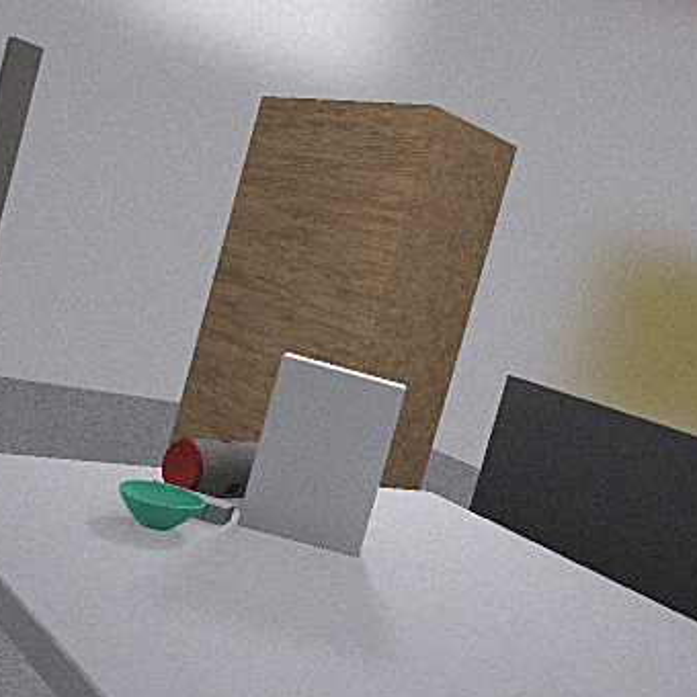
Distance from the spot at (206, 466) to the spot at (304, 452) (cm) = 11.7
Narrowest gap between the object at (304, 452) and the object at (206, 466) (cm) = 3.6
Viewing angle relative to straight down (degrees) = 86
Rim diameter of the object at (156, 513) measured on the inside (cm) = 8.0
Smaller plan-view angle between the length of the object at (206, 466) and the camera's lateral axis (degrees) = 49
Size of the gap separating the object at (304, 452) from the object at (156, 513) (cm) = 6.0
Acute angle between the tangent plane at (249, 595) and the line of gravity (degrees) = 90
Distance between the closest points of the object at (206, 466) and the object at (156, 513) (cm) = 6.0
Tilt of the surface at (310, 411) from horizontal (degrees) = 90
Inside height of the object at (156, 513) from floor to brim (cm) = 2.8
